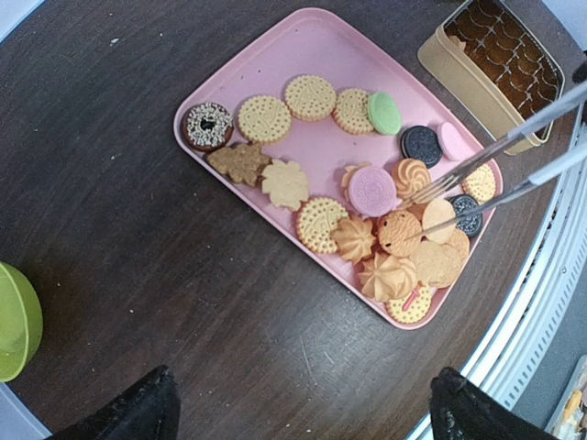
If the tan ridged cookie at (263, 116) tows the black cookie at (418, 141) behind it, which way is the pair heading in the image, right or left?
Left
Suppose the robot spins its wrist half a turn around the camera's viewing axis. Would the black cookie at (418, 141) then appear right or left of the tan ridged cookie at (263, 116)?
Left
